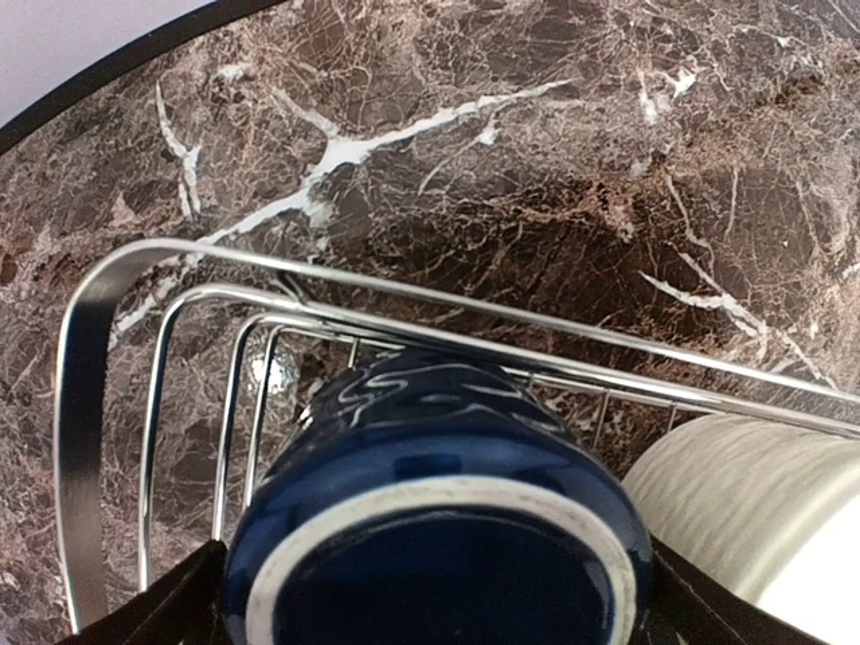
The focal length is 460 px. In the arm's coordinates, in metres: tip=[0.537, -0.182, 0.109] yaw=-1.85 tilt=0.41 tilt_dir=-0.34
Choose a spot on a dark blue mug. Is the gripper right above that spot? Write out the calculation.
Dark blue mug: at (425, 513)
Where the gripper would land: (421, 458)
Error right in the picture ≈ -0.001 m
Error up in the picture ≈ 0.027 m (as if seen from straight overhead; perspective puts the point's pixel below the landing spot)
Picture right, in the arm's axes = (cos(yaw), sin(yaw)) = (cos(-1.85), sin(-1.85)) = (-0.276, -0.961)
Picture up, in the arm's axes = (-sin(yaw), cos(yaw)) = (0.961, -0.276)
Move = error right * picture right + error up * picture up = -0.001 * (-0.276, -0.961) + 0.027 * (0.961, -0.276) = (0.026, -0.006) m
Target = tip + move = (0.537, -0.182) + (0.026, -0.006) = (0.563, -0.188) m
Distance to move = sqrt(0.026^2 + (-0.006)^2) = 0.027 m
Lined up (within 0.02 m)? 0.027 >= 0.02, so no
